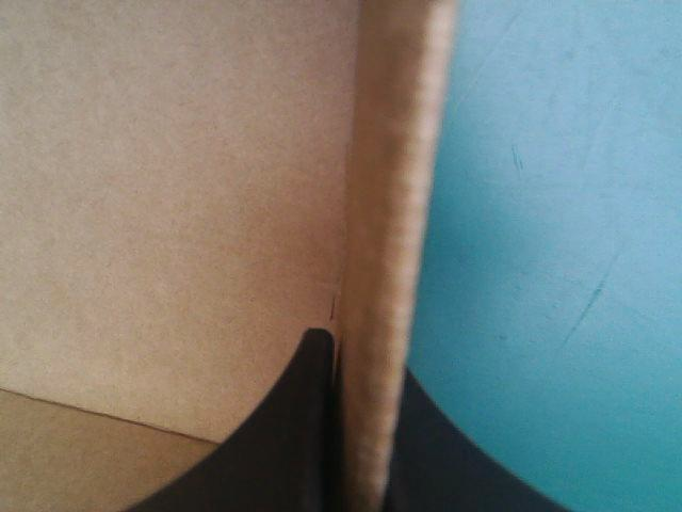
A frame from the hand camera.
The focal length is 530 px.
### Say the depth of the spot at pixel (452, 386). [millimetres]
Around 202mm

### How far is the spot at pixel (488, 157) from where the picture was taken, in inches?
Around 7.2in

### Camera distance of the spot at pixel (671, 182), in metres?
Around 0.174m

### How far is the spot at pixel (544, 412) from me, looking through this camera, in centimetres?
Around 19.7cm

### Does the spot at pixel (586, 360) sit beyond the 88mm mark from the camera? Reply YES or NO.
YES

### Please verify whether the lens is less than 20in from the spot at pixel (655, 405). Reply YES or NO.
YES

